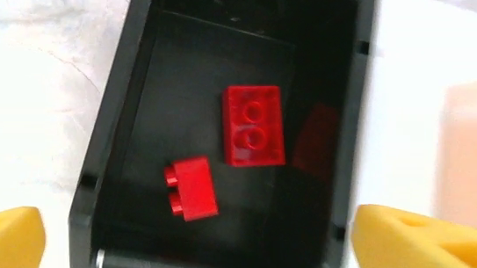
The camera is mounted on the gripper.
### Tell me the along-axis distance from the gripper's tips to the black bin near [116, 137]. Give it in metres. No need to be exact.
0.06

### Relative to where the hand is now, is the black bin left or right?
left

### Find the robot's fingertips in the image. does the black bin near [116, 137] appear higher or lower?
higher

